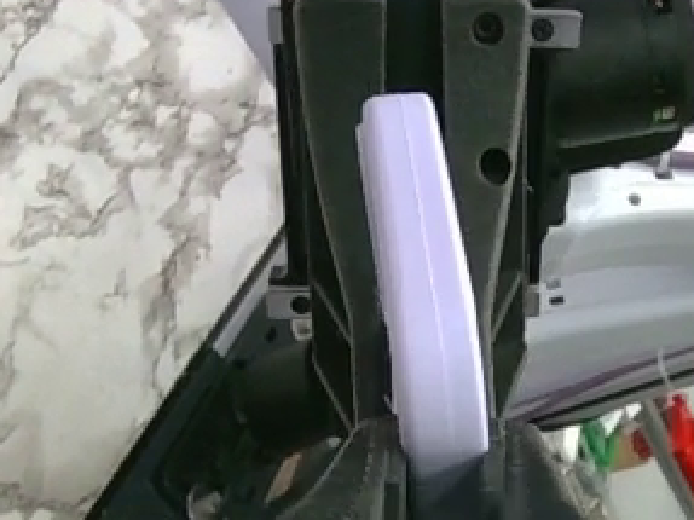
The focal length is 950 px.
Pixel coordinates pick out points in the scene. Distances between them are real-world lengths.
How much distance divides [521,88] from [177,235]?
413mm

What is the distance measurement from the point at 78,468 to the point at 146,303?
0.116 metres

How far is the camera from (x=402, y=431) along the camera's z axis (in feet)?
0.433

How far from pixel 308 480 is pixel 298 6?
1.431ft

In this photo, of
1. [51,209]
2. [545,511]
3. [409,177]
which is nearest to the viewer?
[545,511]

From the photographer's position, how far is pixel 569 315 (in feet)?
1.624

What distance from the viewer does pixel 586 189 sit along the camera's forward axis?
0.388 metres

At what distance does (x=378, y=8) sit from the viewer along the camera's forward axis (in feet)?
0.754

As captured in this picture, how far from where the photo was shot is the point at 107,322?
534 millimetres

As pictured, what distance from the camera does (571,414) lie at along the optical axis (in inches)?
34.31

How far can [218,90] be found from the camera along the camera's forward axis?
2.356 ft

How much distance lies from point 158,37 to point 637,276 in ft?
1.219

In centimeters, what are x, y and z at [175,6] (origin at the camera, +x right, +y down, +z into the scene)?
(-11.9, -17.8, 70.9)

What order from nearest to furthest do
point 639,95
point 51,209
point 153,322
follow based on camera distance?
point 639,95 → point 51,209 → point 153,322

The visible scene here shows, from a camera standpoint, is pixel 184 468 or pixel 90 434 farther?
pixel 184 468

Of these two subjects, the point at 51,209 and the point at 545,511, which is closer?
the point at 545,511

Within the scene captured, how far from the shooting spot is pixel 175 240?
1.999ft

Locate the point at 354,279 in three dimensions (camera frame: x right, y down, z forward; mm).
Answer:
(2, 5, 221)

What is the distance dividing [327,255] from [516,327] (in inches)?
2.29

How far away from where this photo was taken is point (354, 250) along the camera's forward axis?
22.3 cm

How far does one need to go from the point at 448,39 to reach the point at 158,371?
0.367 meters

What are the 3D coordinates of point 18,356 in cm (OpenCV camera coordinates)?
(-15.4, 4.7, 47.6)
